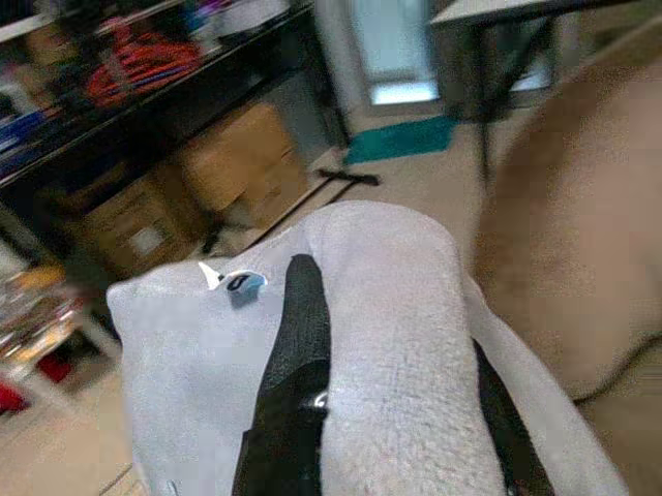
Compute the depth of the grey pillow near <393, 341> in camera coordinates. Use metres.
Approx. 0.059 m
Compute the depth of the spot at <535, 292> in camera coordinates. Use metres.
Approx. 0.420 m
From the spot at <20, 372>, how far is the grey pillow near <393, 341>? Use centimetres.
Approx. 144.5 cm
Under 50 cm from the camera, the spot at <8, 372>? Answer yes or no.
No
